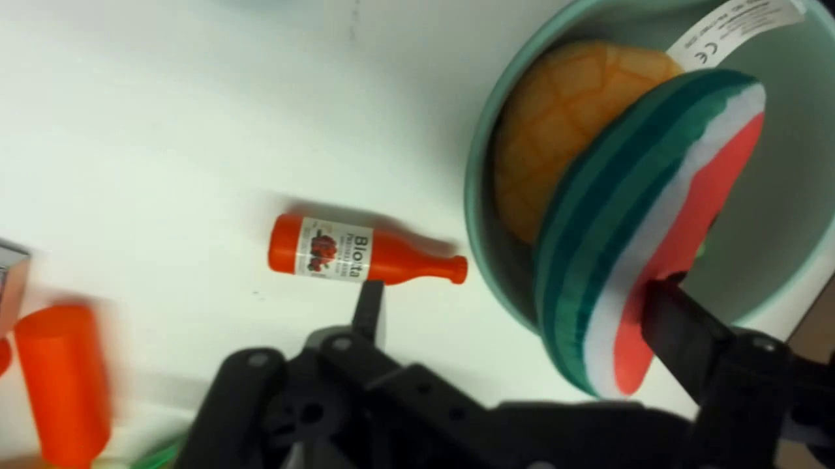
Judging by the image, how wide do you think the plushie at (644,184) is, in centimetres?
About 5.0 cm
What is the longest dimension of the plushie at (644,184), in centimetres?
About 11.0 cm
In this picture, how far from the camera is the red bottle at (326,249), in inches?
About 9.8 in
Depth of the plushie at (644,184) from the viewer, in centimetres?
About 14.2 cm
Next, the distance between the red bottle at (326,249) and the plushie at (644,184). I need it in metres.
About 0.160 m
